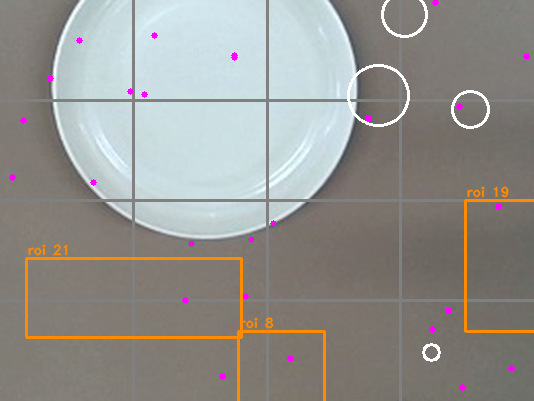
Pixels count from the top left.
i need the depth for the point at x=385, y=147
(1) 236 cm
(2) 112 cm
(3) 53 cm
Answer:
(3)
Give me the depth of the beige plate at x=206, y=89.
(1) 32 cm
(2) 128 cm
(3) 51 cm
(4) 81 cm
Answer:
(3)
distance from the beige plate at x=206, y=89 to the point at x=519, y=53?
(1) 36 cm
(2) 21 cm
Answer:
(2)
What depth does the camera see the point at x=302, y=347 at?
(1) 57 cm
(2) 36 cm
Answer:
(1)
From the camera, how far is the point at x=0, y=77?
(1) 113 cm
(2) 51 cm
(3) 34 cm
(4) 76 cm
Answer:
(2)
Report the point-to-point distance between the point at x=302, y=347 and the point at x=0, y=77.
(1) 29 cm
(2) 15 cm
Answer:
(1)
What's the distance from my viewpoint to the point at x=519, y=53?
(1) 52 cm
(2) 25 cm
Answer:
(1)
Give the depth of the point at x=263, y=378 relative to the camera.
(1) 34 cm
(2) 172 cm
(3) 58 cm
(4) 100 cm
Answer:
(3)
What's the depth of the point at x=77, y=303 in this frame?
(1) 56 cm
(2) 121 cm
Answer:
(1)
